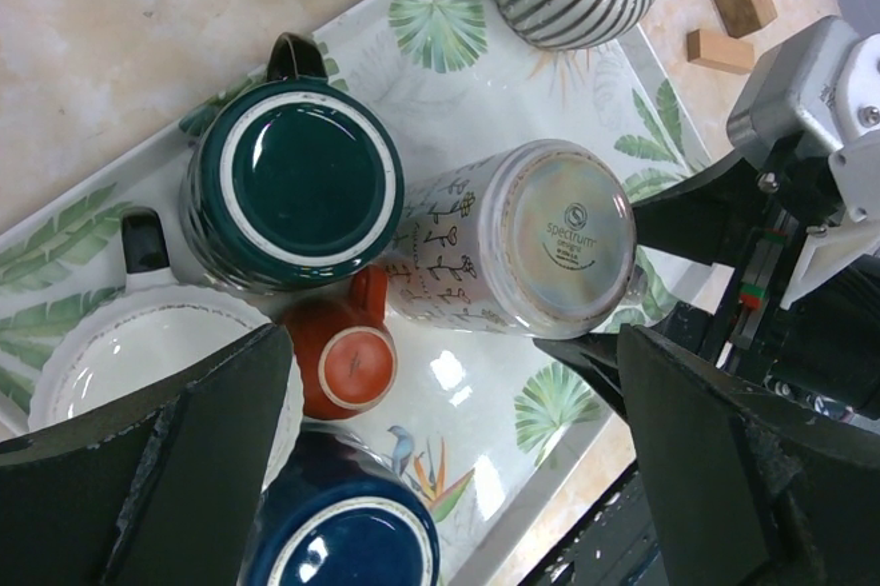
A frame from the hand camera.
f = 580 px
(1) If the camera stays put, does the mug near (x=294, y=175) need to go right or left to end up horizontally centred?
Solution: right
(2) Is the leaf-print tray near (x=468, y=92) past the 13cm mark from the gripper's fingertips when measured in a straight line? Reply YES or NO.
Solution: YES
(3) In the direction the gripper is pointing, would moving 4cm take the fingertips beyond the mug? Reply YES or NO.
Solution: NO
